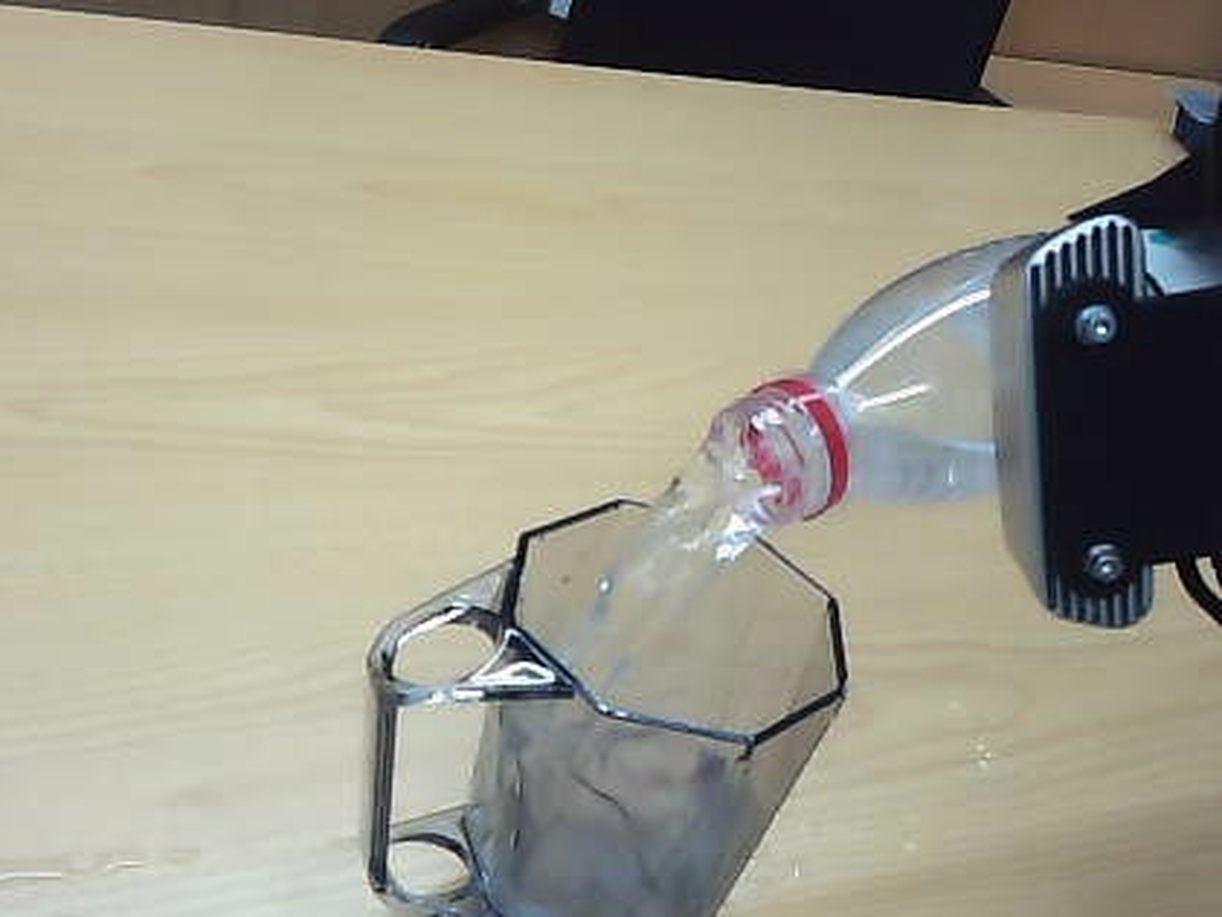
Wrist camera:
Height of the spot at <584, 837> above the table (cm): 5.9
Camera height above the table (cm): 28.3
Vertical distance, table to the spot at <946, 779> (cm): 0.0
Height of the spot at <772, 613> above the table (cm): 9.0
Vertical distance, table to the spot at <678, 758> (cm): 9.2
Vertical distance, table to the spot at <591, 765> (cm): 8.2
